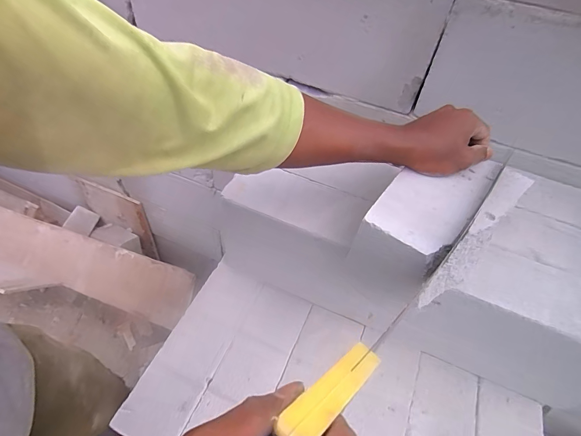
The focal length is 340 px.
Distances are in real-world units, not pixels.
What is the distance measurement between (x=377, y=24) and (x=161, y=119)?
0.437 metres

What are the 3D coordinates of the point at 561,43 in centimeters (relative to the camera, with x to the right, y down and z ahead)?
(37.1, -23.9, 47.0)

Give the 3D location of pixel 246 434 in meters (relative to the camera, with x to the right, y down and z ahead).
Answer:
(-0.023, 0.115, 0.182)

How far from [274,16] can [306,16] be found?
0.207ft

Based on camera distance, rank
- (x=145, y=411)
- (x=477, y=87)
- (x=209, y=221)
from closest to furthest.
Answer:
(x=145, y=411)
(x=477, y=87)
(x=209, y=221)

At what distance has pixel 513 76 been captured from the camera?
52.4 centimetres

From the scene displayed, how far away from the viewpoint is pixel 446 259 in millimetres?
383

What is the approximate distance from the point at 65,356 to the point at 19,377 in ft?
0.414

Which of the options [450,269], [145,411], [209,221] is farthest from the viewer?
[209,221]

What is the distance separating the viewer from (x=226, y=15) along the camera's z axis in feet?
2.154

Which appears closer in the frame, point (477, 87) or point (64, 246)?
point (477, 87)

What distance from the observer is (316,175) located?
1.823 feet

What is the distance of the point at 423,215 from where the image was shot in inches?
15.13

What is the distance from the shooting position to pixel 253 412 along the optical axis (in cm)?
19.1

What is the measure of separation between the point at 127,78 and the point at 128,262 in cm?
111.5

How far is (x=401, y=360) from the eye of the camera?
0.573 metres

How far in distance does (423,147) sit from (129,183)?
108.3 cm

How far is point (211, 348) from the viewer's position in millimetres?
568

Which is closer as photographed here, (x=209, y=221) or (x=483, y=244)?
(x=483, y=244)

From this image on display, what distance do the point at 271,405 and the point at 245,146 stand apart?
0.218m

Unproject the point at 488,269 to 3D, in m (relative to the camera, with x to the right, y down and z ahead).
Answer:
(0.270, 0.070, 0.468)

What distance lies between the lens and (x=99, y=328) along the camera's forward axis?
1377mm

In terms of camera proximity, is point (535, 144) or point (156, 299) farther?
point (156, 299)
